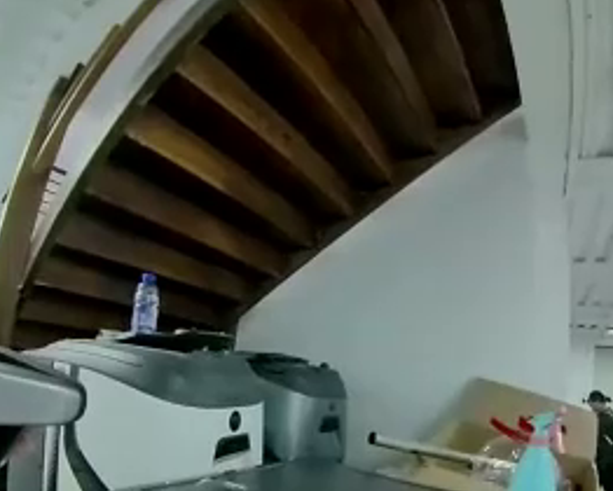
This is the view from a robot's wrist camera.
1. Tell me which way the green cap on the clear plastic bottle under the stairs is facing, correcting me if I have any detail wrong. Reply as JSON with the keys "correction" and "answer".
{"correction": "the cap is blue, not green", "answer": "up"}
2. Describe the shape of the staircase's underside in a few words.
Curved, with wedge-like steps
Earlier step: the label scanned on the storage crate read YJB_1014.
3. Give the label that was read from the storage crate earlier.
YJB_1014
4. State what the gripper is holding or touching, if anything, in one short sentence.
The gripper doesn't appear to be holding or touching anything.
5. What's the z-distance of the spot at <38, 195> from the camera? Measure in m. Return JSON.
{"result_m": 1.50}
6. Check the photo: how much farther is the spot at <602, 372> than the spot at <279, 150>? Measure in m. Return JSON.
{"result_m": 3.14}
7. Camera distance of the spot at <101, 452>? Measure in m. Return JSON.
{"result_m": 0.61}
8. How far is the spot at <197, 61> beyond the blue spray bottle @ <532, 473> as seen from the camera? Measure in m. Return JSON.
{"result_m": 0.75}
